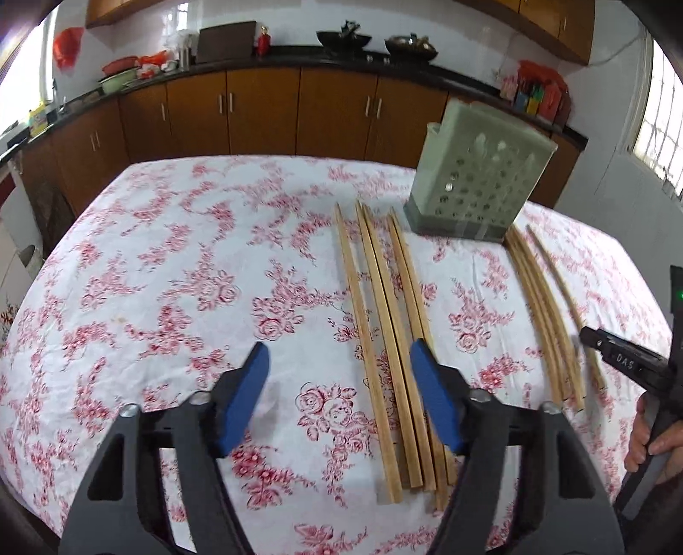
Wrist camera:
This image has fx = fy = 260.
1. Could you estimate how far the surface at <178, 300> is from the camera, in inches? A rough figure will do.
7 in
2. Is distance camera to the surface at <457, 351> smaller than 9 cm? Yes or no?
no
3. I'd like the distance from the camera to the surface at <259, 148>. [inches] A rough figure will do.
49 in
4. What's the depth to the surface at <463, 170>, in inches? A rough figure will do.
8 in
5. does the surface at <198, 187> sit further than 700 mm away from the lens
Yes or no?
no
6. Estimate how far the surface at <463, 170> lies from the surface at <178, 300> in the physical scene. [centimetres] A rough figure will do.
26 cm
